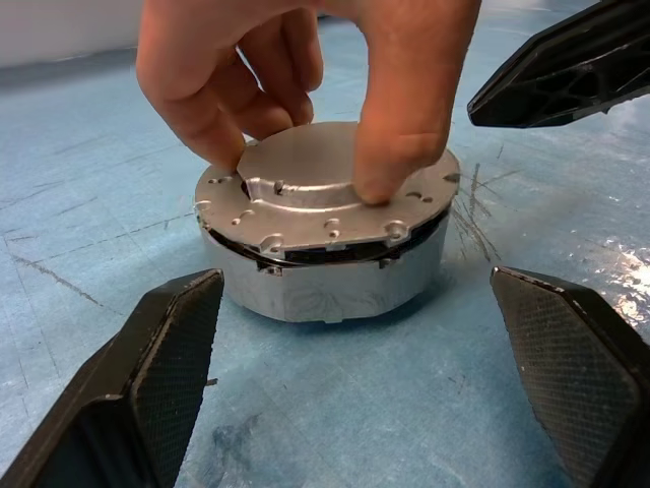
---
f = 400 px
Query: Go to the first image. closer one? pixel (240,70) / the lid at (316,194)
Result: The lid at (316,194).
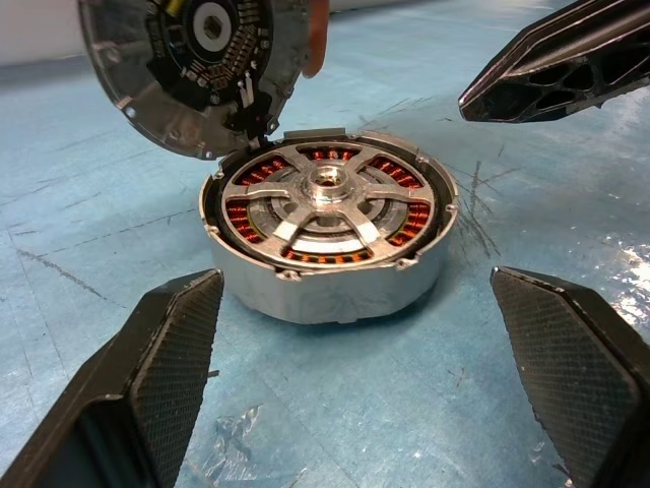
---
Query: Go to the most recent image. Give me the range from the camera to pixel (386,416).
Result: Roughly 11.5 centimetres.
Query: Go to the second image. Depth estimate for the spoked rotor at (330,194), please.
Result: Roughly 14.9 centimetres.
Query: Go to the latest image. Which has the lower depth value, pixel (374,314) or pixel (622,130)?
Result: Pixel (374,314).
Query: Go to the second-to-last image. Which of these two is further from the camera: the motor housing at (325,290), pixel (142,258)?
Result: Pixel (142,258).
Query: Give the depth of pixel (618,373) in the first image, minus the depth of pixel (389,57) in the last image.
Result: -35.8 centimetres.
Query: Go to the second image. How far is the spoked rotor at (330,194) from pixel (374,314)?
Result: Roughly 4.7 centimetres.
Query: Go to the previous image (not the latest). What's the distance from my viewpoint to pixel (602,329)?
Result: Roughly 6.6 centimetres.
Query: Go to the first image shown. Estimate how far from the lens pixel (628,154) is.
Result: Roughly 22.9 centimetres.
